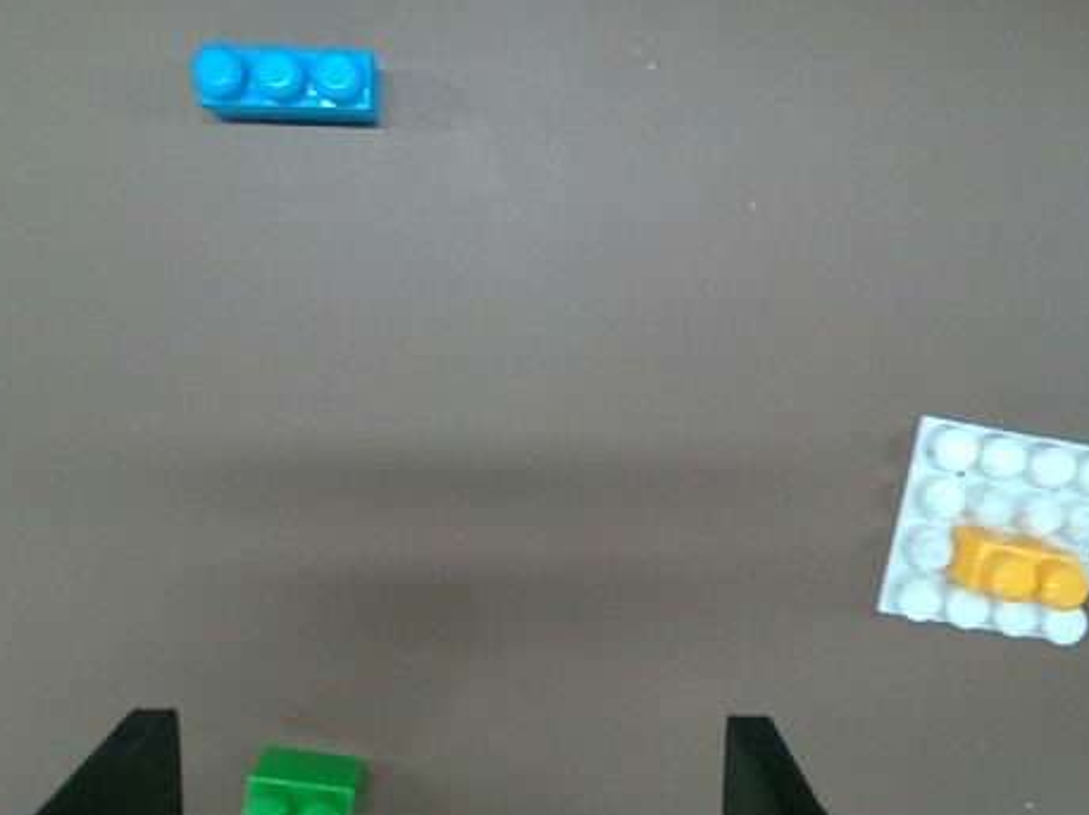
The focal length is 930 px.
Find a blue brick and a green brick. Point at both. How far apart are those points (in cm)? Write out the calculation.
Blue brick: pixel (289, 82), depth ~ 49.1 cm
Green brick: pixel (303, 792), depth ~ 54.4 cm
Difference in the image plane ~ 40.3 cm
Depth difference = 54.4 - 49.1 = 5.3 cm
Straight-line distance = sqrt(difference in the image plane**2 + depth difference**2) = sqrt(40.3**2 + 5.3**2) = 40.6 cm
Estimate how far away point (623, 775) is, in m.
0.596
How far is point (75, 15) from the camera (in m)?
0.528
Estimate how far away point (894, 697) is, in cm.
59.8
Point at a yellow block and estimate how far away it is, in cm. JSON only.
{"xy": [1016, 570], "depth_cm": 53.5}
